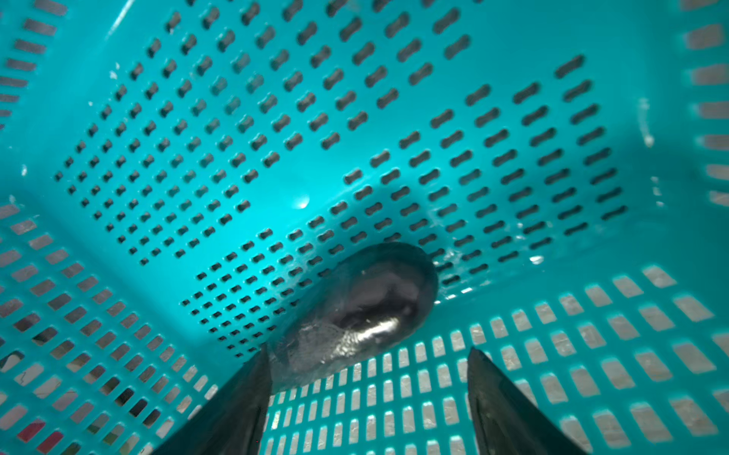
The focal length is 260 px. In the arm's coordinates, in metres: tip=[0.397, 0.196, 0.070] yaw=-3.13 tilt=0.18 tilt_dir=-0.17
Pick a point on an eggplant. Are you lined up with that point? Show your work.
Eggplant: at (367, 303)
Spot straight below the gripper: (374, 312)
Error right in the image ≈ -0.004 m
Error up in the image ≈ 0.002 m
Image right, in the arm's axes = (cos(yaw), sin(yaw)) = (cos(-3.13), sin(-3.13)) = (-1.000, -0.012)
Image up, in the arm's axes = (-sin(yaw), cos(yaw)) = (0.012, -1.000)
Move = error right * image right + error up * image up = -0.004 * (-1.000, -0.012) + 0.002 * (0.012, -1.000) = (0.004, -0.002) m
Target = tip + move = (0.397, 0.196) + (0.004, -0.002) = (0.401, 0.194) m
Distance to move = sqrt(0.004^2 + (-0.002)^2) = 0.004 m
Lined up (within 0.02 m)? 0.004 < 0.02, so yes
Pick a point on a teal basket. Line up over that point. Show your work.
Teal basket: at (315, 118)
Spot straight below the gripper: (374, 312)
Error right in the image ≈ -0.033 m
Error up in the image ≈ 0.074 m
Image right, in the arm's axes = (cos(yaw), sin(yaw)) = (cos(-3.13), sin(-3.13)) = (-1.000, -0.012)
Image up, in the arm's axes = (-sin(yaw), cos(yaw)) = (0.012, -1.000)
Move = error right * image right + error up * image up = -0.033 * (-1.000, -0.012) + 0.074 * (0.012, -1.000) = (0.034, -0.074) m
Target = tip + move = (0.397, 0.196) + (0.034, -0.074) = (0.431, 0.122) m
Distance to move = sqrt(0.034^2 + (-0.074)^2) = 0.081 m
Lined up before moving (within 0.02 m)? 0.081 >= 0.02, so no
